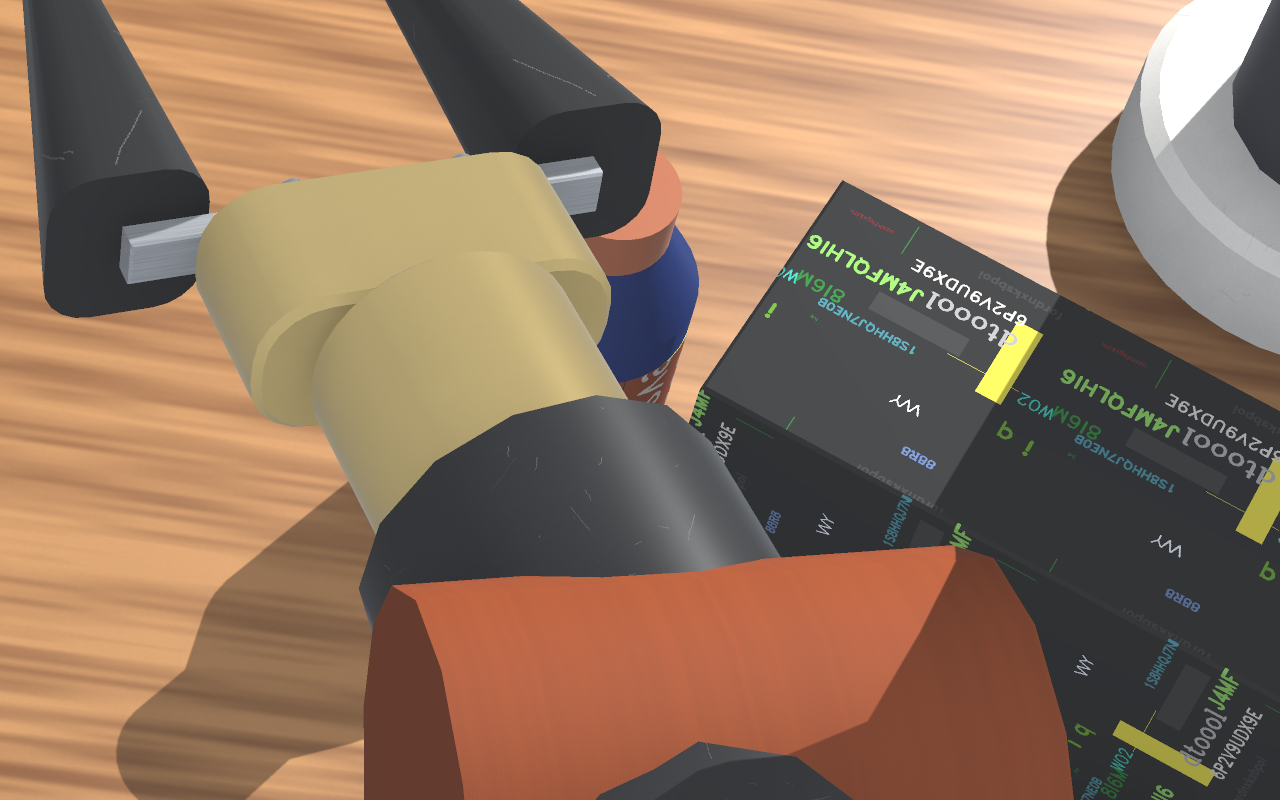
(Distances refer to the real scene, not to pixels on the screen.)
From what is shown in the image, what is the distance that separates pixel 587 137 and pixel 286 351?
0.086 metres

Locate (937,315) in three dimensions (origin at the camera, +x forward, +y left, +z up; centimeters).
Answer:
(75.5, -6.0, 1.7)

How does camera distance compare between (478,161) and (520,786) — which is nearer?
(520,786)

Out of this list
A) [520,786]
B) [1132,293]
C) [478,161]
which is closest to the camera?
[520,786]

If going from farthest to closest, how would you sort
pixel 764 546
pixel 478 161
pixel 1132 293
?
1. pixel 1132 293
2. pixel 478 161
3. pixel 764 546

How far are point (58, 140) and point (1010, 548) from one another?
19.9cm

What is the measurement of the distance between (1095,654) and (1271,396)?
0.234 meters

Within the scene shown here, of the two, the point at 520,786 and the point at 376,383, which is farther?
the point at 376,383

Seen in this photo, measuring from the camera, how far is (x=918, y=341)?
2.461 ft

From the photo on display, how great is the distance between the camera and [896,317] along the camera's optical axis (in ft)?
2.470

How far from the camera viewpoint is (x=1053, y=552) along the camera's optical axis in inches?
28.57

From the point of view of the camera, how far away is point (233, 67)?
952 millimetres

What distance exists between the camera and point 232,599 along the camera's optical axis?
860mm

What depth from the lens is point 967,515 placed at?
28.63 inches

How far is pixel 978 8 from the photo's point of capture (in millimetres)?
1010

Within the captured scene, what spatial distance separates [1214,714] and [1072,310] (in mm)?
90

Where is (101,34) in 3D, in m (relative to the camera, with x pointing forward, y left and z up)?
(0.720, 0.104, 0.071)

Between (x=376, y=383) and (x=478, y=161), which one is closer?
(x=376, y=383)

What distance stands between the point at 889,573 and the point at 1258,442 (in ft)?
0.577

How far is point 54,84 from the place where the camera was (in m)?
0.705

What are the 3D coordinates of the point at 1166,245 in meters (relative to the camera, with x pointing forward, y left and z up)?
(0.953, -0.135, 0.040)

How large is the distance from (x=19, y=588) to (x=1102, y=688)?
26.0cm

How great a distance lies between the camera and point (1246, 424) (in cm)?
75.3
